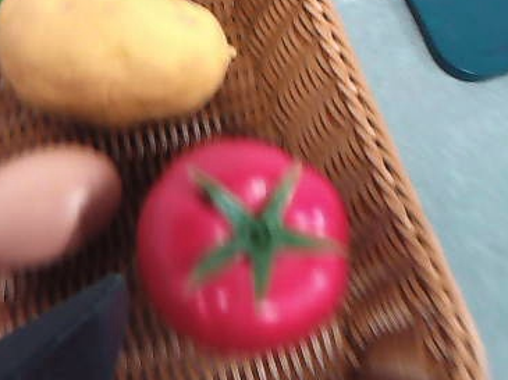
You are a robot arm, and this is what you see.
To move the basket near (336, 67) farther from the frame's centre, would a right or left pan of the camera help?
Left.
In standard image coordinates, where y grows downward, which of the potato or the tomato near (241, 241) has the larger y value?
The tomato.
If this photo were printed on thin paper, held up to a light and viewed from the back, on which side would the egg near (41, 202) be: left or right?
Right.
Reading the photo as a north-up map, which of the potato or the egg near (41, 202) would you reach first when walking in from its southern edge?
The egg.
To wedge a folded napkin into the gap between the potato and the tomato near (241, 241), which side of the tomato near (241, 241) should it go against, from the camera's view: right or left?
Left.
A point further along the ray from the tomato near (241, 241) past the potato lies on which side of the potato, right or left?
Left.
